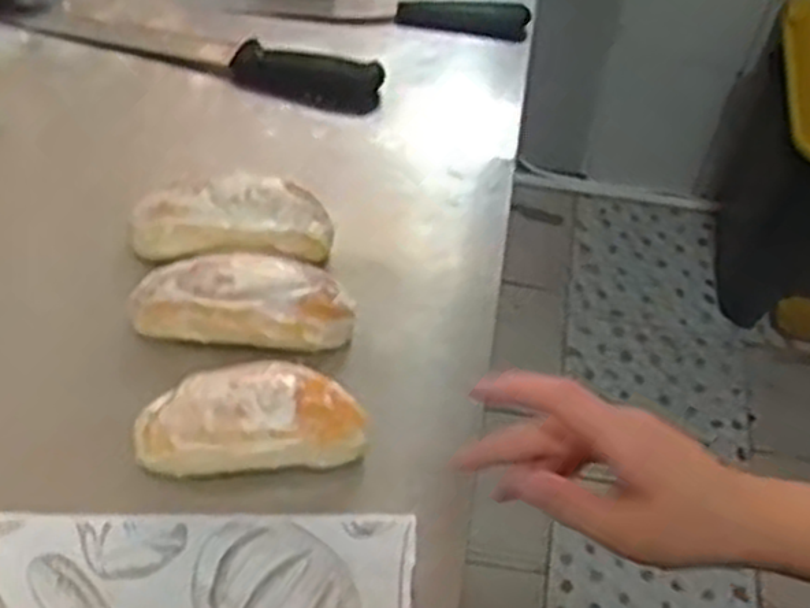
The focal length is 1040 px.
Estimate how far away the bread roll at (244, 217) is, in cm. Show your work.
Endpoints: (130, 217), (331, 220)
Actual span ≈ 14.7 cm
Span in the image = √((331 − 130)² + (220 − 217)²) = 201 px
Depth = focal length × actual span ÷ span in the image = 1040 × 14.7 ÷ 201 = 76.1 cm
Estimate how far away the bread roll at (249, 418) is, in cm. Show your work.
Endpoints: (133, 426), (364, 411)
Actual span ≈ 14.8 cm
Span in the image = √((364 − 133)² + (426 − 411)²) = 231 px
Depth = focal length × actual span ÷ span in the image = 1040 × 14.8 ÷ 231 = 66.6 cm
